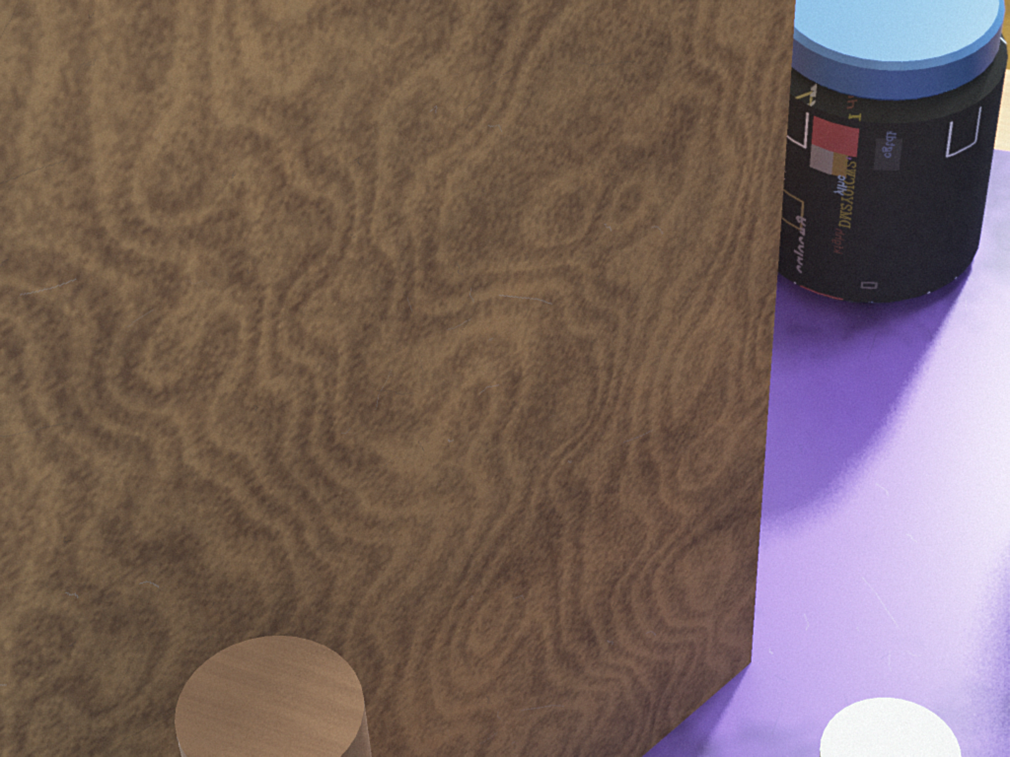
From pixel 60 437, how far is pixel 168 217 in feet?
0.141

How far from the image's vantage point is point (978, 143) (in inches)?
27.84

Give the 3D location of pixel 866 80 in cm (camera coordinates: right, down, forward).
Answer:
(11.2, -9.2, 68.0)

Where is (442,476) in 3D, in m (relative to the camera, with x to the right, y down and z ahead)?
(-0.013, 0.021, 0.471)

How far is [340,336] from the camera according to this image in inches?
16.57

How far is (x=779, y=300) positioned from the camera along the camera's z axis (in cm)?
75.1

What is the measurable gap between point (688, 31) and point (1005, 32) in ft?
5.399

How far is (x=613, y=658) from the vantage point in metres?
0.575

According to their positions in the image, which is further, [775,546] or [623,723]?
[775,546]

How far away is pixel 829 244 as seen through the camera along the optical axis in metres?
0.726

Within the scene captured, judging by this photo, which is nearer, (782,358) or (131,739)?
(131,739)

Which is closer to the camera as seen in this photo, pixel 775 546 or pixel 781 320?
pixel 775 546

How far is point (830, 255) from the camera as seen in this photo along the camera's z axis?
72.9 cm

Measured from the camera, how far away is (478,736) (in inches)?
21.35

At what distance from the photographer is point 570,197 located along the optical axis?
45.3 centimetres

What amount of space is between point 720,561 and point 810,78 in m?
0.179

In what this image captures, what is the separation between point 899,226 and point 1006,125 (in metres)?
0.122
